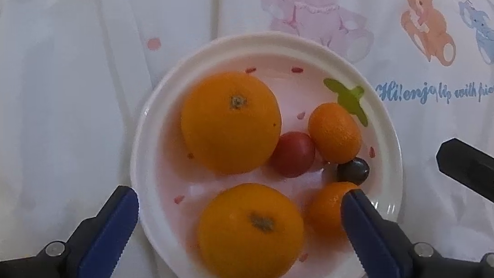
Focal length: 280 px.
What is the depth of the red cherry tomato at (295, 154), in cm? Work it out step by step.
Actual size ≈ 3.3 cm
Edges: (285, 177), (305, 133)
Size in pixels = √((305 - 285)² + (177 - 133)²) = 48 px
Depth = focal length · actual size / size in pixels = 280 · 3.3 / 48 = 19.2 cm
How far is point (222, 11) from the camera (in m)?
0.219
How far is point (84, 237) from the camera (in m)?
0.074
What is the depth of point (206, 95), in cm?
15.7
